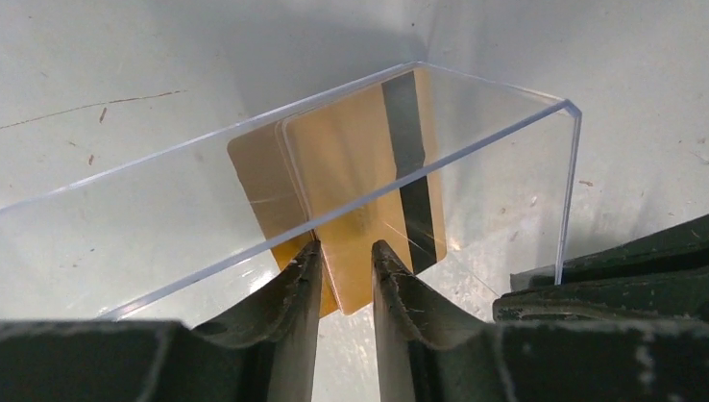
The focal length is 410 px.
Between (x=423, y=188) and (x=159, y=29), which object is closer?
(x=159, y=29)

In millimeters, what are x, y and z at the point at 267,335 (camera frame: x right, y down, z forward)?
(-14, 22, 67)

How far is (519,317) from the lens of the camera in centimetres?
13.6

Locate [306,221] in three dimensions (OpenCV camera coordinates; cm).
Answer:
(-1.8, 0.8, 15.4)

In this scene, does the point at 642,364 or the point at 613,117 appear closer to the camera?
the point at 642,364

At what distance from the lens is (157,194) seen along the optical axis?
0.159 m

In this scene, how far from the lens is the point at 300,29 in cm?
13.2

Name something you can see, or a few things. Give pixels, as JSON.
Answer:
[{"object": "clear plastic case", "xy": [569, 159]}]

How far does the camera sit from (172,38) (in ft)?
0.426

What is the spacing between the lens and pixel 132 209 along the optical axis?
162 millimetres

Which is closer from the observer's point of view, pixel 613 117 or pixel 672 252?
pixel 672 252

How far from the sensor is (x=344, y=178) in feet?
0.471

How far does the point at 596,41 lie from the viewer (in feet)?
0.476

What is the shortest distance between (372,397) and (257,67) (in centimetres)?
20.6

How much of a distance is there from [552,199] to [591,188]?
1.7cm

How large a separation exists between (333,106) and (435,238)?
76 mm

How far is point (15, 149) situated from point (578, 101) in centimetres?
20.7

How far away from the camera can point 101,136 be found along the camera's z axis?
0.145 meters
